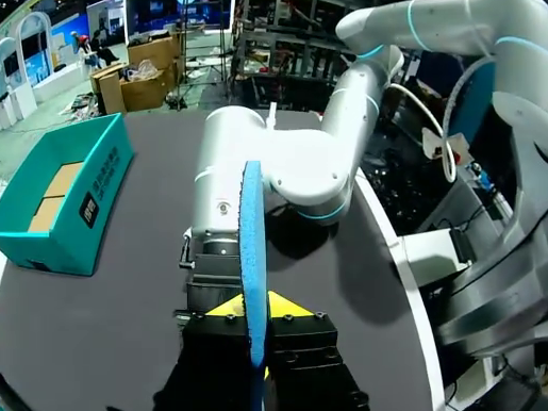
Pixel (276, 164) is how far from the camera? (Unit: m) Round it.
Estimated at 0.28 m.
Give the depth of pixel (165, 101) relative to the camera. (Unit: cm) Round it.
About 236 cm from the camera.
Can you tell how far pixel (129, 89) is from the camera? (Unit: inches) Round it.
It's about 78 in away.
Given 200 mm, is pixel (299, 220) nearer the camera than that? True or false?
false
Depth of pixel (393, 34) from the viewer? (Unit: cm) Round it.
29 cm, roughly.
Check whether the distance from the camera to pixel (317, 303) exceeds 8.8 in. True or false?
true
